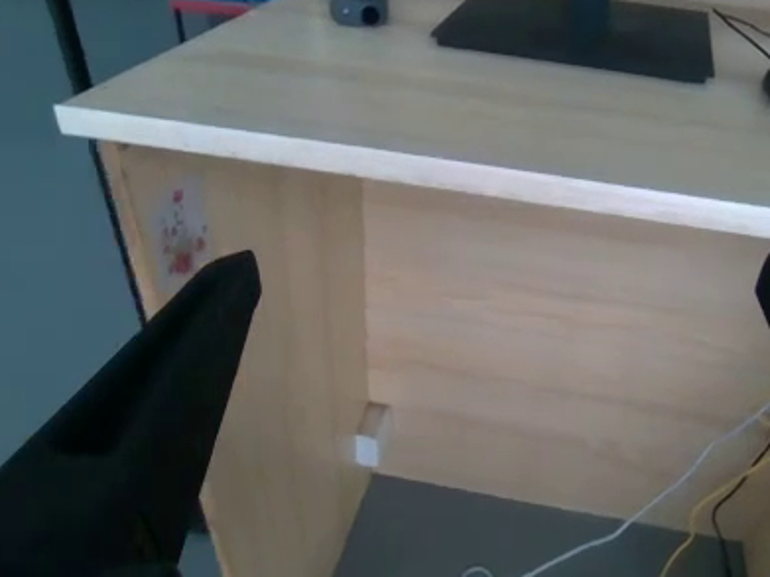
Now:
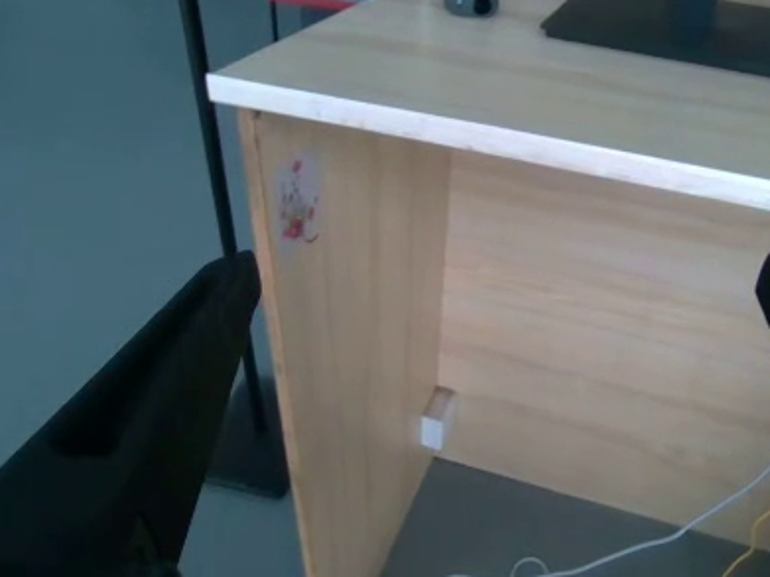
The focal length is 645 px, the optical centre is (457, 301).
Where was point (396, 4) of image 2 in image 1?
[282, 15]
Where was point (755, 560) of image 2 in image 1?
[695, 547]
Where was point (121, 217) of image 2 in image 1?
[23, 246]
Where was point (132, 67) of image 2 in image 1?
[29, 85]
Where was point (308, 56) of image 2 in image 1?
[177, 79]
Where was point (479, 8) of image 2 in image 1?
[367, 18]
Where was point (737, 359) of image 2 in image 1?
[663, 353]
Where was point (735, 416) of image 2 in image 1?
[666, 409]
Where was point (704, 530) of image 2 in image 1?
[645, 522]
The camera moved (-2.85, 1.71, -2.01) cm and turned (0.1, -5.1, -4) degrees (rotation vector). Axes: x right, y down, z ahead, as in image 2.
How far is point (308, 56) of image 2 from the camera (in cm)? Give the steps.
Match in image 1: (177, 79)
Lens distortion: small
With the camera's turn undone = (177, 79) rotated by (-0.1, 5.1, 4) degrees = (258, 71)
Disparity in x = 258 - 308 = -50 px
Pixels from centre = 258 - 457 = -199 px
Depth = (focal length · move right - pixels from centre · move ahead) / disparity = (645 · (-2.85) - (-199) · (-2.01)) / (-50) = (-1838.25 - 399.99) / (-50) = -2238.24 / (-50) = 44.8 cm
